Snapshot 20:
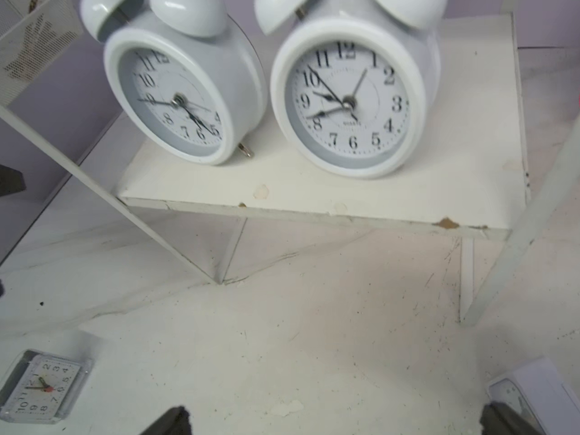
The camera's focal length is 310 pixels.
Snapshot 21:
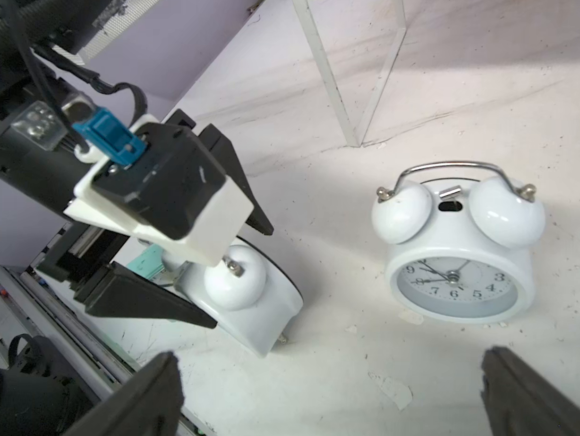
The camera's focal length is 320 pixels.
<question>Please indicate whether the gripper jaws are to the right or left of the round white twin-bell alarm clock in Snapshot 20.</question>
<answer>right</answer>
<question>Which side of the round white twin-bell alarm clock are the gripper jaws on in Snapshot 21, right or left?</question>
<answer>left</answer>
